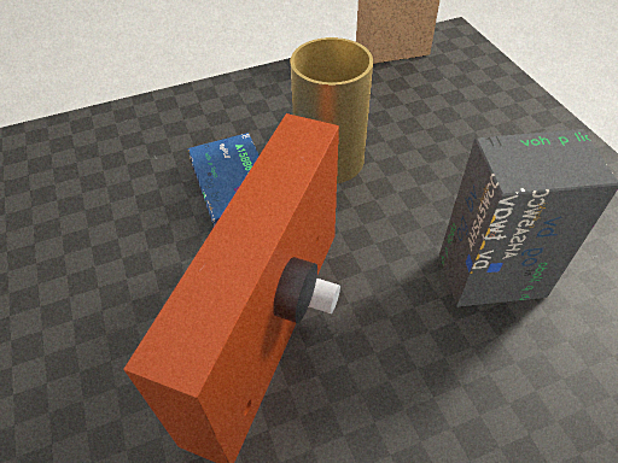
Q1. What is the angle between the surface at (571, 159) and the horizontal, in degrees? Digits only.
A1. 0

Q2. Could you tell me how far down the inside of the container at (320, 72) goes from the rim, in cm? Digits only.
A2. 8.6

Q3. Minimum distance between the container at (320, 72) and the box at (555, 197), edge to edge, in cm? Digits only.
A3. 9.0

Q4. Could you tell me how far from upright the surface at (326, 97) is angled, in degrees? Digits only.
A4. 0

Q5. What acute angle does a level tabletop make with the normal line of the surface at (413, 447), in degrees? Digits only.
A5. 90

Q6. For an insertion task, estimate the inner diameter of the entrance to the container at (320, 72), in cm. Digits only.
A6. 4.9

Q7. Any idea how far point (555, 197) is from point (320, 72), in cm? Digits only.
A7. 19.2

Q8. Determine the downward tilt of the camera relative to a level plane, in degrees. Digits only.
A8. 51

